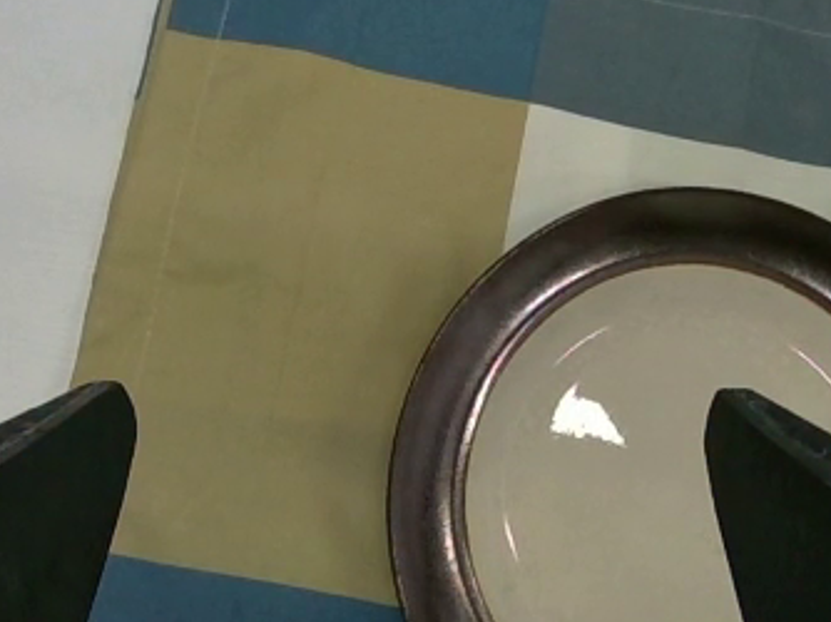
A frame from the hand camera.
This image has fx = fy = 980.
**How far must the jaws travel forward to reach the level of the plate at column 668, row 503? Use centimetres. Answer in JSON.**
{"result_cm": 8.2}

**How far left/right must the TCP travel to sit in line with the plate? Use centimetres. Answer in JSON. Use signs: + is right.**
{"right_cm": 8.1}

